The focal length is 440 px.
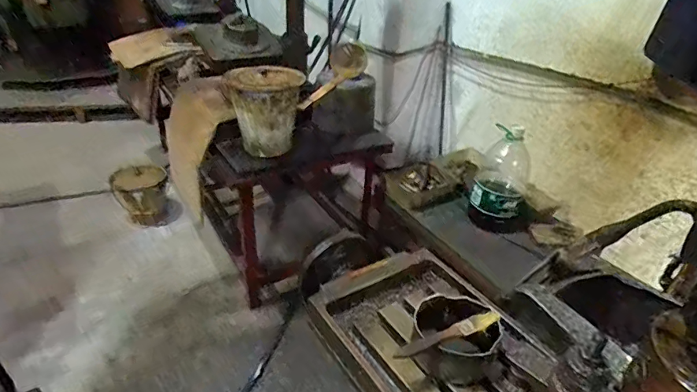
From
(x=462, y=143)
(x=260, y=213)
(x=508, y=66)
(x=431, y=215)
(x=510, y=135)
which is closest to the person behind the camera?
(x=510, y=135)

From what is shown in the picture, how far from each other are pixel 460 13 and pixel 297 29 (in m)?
0.799

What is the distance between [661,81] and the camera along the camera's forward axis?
1.404 meters

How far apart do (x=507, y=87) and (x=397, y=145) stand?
0.607 m

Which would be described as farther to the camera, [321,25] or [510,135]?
[321,25]

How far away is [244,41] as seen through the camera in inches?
64.78

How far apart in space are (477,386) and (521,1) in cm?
172.2

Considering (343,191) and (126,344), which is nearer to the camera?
(126,344)

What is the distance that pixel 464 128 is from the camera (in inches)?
81.94

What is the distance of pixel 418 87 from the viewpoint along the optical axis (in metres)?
2.185

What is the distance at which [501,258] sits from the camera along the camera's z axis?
1639 millimetres

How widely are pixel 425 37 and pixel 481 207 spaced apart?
1.003m

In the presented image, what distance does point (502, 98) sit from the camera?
1944mm

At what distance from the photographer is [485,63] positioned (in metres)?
2.004

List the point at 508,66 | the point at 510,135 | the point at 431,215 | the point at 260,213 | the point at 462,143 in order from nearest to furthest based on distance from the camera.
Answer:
the point at 510,135 < the point at 431,215 < the point at 508,66 < the point at 462,143 < the point at 260,213

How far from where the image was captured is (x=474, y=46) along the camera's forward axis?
204.4 cm

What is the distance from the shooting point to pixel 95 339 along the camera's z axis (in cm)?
154.9

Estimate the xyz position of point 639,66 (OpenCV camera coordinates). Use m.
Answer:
(0.948, -0.423, 1.431)

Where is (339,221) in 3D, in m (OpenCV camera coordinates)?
(-0.051, 0.145, 2.482)

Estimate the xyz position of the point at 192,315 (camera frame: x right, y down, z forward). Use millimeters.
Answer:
(-585, 449, 1645)

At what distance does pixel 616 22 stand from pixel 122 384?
6.645 ft

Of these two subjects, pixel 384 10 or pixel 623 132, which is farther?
pixel 384 10

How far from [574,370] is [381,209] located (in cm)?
154.4
